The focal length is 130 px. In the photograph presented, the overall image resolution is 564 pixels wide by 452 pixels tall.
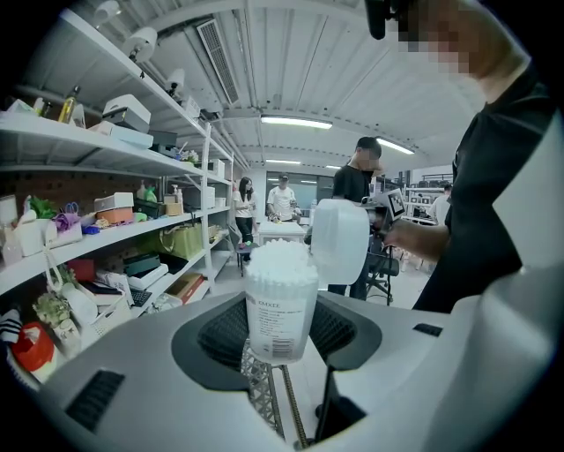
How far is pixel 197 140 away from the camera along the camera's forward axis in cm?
122.5

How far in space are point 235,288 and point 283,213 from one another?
4.740ft

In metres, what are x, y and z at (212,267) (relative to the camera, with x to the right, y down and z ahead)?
(-0.941, 0.594, 1.736)

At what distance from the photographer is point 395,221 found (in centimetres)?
23.8

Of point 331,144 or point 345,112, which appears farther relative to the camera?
point 331,144

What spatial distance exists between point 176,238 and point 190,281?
1.844ft

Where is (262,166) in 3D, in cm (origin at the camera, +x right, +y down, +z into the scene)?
(-67.3, -238.3, 501.8)

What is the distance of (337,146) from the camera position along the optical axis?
11.052 feet

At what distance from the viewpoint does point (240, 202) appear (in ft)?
7.16

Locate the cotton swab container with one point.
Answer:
[280,296]

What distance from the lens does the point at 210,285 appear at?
1.42 metres

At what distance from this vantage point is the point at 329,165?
4.65 m

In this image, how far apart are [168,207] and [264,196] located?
4.56 metres

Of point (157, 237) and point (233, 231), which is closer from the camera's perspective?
point (157, 237)

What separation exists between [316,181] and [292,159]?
165.4cm

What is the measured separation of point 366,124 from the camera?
2.04 metres

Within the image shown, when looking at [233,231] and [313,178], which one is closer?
[233,231]

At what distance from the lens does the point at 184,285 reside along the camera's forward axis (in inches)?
44.85
